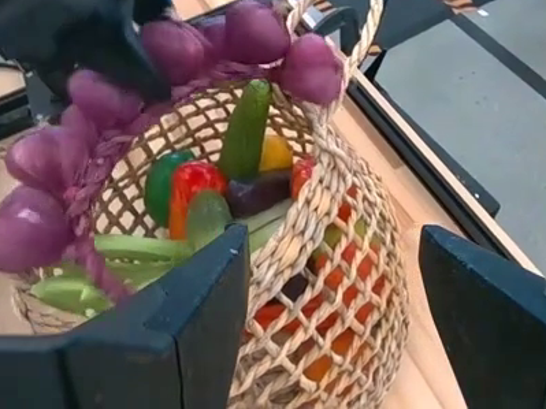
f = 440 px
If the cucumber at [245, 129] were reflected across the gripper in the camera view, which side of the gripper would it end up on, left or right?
right
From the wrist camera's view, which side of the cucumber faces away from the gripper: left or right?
left
